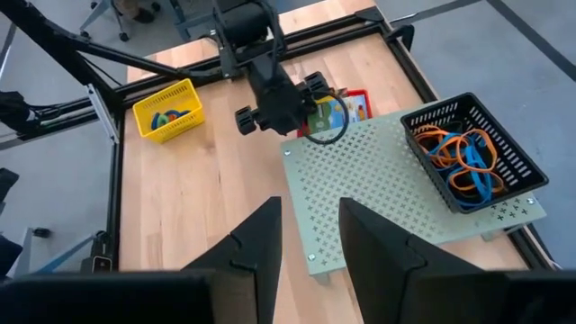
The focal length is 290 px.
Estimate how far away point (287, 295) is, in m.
0.51
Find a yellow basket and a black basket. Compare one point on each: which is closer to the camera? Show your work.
Yellow basket: pixel (176, 98), depth ≈ 74.0 cm
Black basket: pixel (463, 111), depth ≈ 43.5 cm
Comparison: 43.5 < 74.0
Answer: black basket
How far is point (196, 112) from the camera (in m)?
0.68
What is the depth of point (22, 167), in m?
1.83
